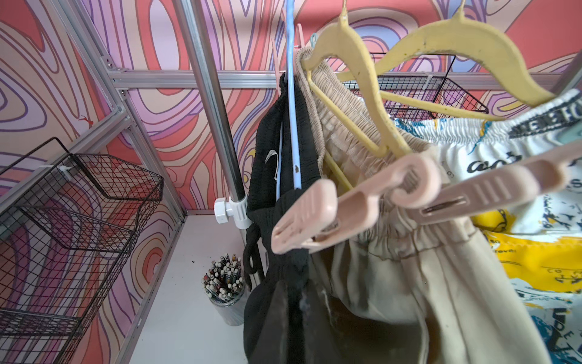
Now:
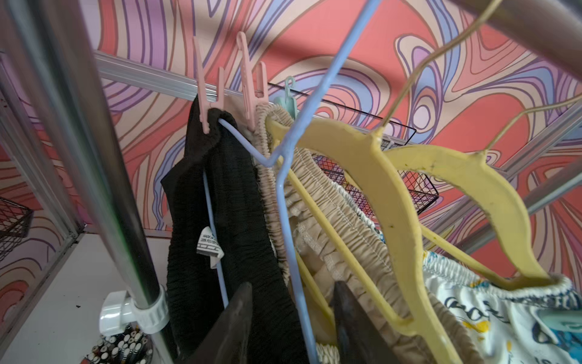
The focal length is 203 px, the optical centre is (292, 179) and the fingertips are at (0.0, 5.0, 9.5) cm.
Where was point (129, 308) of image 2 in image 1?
[229, 205]
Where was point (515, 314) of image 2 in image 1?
[535, 149]
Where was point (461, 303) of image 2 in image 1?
[483, 160]
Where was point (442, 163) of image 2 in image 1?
[431, 36]
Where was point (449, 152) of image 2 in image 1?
[434, 24]
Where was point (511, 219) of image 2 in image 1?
[501, 56]
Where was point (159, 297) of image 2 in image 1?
[245, 196]
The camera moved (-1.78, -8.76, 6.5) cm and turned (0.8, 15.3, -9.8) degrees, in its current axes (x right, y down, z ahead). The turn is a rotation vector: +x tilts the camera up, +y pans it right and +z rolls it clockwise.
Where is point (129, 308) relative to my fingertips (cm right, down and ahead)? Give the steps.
Match in image 1: (229, 205)
Lens distortion: small
Without the rotation = (229, 205) rotated by (-0.8, -15.3, 9.8) degrees = (158, 194)
Shift in y = 194 - 308 = -114 px
Pixels from centre = 194 - 179 = 15 px
Depth = (focal length * move down - pixels from centre * move ahead) / shift = (203 * (-8.76) - 15 * 6.5) / (-114) = (-1778.28 - 97.5) / (-114) = -1875.78 / (-114) = 16.5 cm
Right of the camera: about -13.3 cm
Down from the camera: about 9.9 cm
From the fingertips = (right, down, depth) - fingertips = (-13.3, 9.9, 16.5) - (0.0, 5.0, 9.5) = (-13.3, 4.9, 7.0) cm
Would closing now pinch that exact spot? no
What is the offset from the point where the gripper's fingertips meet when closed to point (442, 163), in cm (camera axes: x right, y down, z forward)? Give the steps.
Match in image 1: (431, 36)
Lens distortion: small, but non-square pixels can throw off triangulation
Estimated depth: about 14.9 cm
Right of the camera = (x - centre x) * depth / focal length = (442 - 292) * 14.9 / 203 = 11.0 cm
Down from the camera = (y - centre y) * depth / focal length = (163 - 179) * 14.9 / 203 = -1.2 cm
From the fingertips = (right, down, depth) - fingertips = (11.0, -1.2, 14.9) - (0.0, 5.0, 9.5) = (11.0, -6.2, 5.4) cm
Would closing now pinch that exact spot? no
